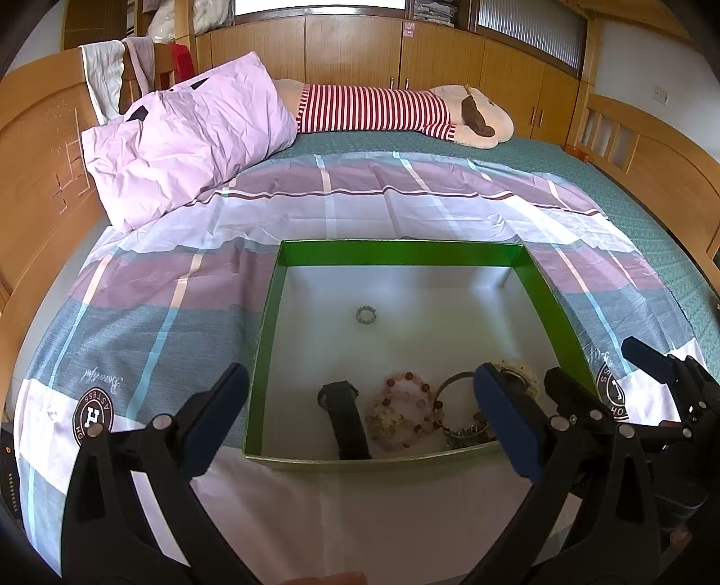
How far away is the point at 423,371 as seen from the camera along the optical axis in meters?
0.254

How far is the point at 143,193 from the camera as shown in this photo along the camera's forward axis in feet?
1.282

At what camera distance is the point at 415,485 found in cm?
17.8

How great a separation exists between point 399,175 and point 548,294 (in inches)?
16.44

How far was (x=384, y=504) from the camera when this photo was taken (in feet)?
0.547

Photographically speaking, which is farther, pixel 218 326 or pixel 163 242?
pixel 163 242

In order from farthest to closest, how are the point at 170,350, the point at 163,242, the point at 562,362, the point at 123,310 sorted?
the point at 163,242 → the point at 123,310 → the point at 170,350 → the point at 562,362

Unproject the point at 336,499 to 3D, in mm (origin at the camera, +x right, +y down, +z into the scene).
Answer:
(-18, 166, 169)

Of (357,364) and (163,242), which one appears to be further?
(163,242)

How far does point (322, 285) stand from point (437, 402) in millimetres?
175

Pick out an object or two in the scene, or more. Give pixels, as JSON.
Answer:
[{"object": "windows", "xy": [312, 0]}]

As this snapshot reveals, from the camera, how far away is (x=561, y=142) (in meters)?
1.114

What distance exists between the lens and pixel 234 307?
0.296m

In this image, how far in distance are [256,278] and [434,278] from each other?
215 millimetres

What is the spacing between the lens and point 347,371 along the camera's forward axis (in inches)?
9.90

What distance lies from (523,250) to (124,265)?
0.584 meters

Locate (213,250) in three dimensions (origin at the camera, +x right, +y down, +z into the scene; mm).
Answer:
(-214, -52, 364)

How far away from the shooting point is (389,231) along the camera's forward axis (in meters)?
0.412
